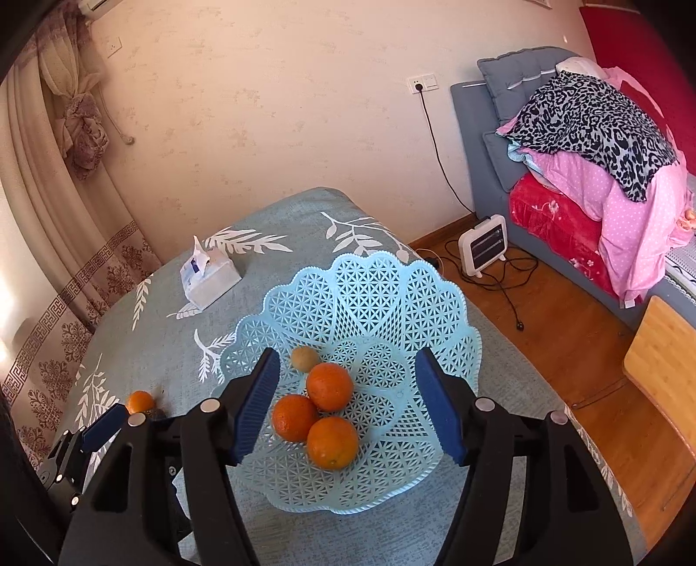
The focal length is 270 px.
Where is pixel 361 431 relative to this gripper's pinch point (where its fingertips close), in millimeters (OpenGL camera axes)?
(12, -74, -52)

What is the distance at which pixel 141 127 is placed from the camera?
75.7cm

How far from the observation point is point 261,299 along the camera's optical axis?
0.359 metres

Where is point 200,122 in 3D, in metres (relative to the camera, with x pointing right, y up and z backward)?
(-0.611, 0.693, -0.858)

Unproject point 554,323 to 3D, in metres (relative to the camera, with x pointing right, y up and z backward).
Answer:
(0.877, -0.157, -0.858)

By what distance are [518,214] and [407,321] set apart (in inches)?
48.57

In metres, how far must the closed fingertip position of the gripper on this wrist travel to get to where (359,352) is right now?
0.109

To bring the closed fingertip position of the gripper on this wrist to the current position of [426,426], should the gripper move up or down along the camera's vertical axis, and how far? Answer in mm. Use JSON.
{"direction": "down", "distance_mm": 55}

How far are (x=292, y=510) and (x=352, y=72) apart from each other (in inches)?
53.63

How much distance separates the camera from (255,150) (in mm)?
1006

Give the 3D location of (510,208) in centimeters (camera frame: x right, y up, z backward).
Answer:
(83.0, 38.6, -111.4)

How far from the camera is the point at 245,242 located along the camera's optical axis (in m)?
0.518

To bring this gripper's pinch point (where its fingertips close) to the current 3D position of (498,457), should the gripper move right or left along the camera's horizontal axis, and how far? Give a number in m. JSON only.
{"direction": "right", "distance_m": 0.039}

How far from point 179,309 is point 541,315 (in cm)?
124.6

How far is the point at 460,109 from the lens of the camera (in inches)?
42.99

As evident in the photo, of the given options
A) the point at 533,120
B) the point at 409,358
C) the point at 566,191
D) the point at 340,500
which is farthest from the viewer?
the point at 533,120

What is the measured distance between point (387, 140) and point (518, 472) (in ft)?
4.333

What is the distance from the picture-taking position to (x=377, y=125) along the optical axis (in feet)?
3.588

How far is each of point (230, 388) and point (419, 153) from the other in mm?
1406

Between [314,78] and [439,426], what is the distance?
1.269m

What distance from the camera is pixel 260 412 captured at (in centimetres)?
8.9

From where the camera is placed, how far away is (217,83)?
0.791 metres

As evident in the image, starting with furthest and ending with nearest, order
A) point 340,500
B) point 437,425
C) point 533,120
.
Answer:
point 533,120
point 340,500
point 437,425

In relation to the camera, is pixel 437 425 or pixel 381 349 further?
pixel 381 349

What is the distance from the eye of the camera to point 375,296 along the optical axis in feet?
0.813

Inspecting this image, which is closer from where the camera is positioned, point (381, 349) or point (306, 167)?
point (381, 349)

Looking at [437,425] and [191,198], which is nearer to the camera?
[437,425]
